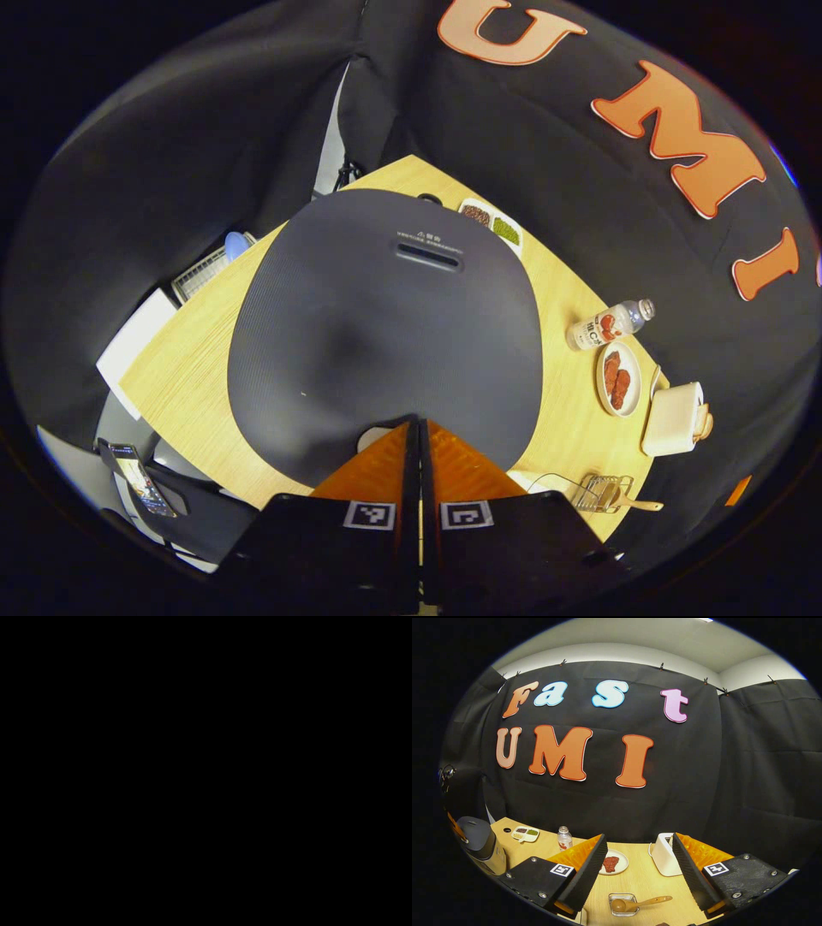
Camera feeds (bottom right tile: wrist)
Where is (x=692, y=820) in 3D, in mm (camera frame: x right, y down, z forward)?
(481, 361, 740)

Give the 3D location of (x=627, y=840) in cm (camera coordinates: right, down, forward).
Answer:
(4.9, 47.5, 73.8)

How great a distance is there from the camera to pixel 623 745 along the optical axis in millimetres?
701

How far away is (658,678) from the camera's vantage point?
683 millimetres

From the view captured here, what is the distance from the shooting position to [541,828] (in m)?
0.733

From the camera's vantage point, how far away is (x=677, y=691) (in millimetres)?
693

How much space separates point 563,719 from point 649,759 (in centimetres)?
54.3

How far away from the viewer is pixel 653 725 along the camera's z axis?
699 mm

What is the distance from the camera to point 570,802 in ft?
2.362

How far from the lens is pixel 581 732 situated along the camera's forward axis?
68.4cm

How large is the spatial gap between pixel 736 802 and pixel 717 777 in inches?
10.00

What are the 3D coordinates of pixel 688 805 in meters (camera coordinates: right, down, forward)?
(0.434, 0.232, 0.732)

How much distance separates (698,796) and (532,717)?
119.1 cm

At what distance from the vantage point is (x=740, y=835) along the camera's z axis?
0.421 m

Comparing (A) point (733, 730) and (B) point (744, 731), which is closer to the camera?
(B) point (744, 731)

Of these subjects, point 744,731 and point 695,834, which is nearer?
point 744,731

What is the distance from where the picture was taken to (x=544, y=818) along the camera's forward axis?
0.727 m

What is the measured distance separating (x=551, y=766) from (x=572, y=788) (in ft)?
0.601

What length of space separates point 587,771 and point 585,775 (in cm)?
2.4

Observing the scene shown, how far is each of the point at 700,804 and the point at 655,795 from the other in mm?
330
